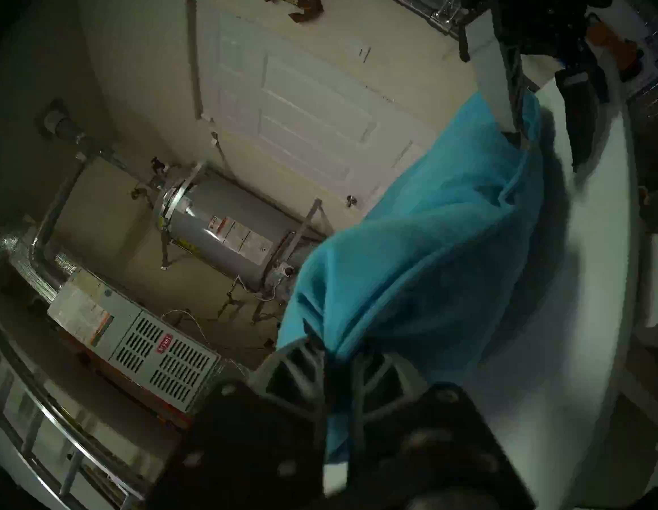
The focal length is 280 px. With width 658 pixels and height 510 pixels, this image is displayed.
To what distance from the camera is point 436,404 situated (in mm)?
70

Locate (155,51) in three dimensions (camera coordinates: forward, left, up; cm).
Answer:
(140.3, 103.0, 120.3)

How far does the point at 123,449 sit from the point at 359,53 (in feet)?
6.975

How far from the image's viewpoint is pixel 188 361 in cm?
143.0

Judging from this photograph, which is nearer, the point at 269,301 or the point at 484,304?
the point at 484,304

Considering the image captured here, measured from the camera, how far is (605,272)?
0.140 metres

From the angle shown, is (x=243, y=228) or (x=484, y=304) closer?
(x=484, y=304)

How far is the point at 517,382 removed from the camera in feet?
0.520

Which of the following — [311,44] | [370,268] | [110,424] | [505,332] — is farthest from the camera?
[110,424]

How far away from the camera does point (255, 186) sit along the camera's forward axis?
214.3 centimetres

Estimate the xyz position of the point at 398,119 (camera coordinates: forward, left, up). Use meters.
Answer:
(1.200, -0.307, 0.608)

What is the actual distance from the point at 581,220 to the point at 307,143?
157.0 cm

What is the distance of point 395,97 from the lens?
1102mm

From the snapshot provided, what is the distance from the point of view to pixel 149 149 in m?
2.394

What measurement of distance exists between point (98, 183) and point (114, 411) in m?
1.986

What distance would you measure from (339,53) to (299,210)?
48.51 inches

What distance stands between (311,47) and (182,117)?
1219 millimetres

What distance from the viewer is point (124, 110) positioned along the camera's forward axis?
2.035m

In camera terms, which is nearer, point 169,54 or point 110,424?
point 110,424

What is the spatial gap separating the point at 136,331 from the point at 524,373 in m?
1.744

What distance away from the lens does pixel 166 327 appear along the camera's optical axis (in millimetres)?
1453

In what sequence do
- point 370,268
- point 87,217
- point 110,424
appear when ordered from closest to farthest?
point 370,268 < point 110,424 < point 87,217

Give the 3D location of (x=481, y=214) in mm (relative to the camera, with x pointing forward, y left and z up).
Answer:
(141, -82, 22)
